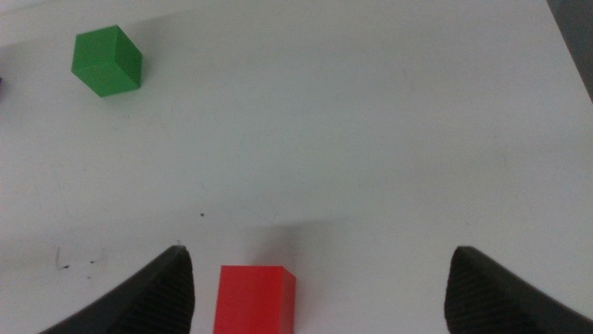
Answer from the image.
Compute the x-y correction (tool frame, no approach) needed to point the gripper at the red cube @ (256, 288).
0.03 m left, 0.11 m down.
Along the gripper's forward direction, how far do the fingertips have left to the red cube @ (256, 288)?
0.15 m.
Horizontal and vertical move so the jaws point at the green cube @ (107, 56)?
0.20 m left, 0.03 m up.
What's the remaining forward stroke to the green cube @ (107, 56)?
0.35 m.
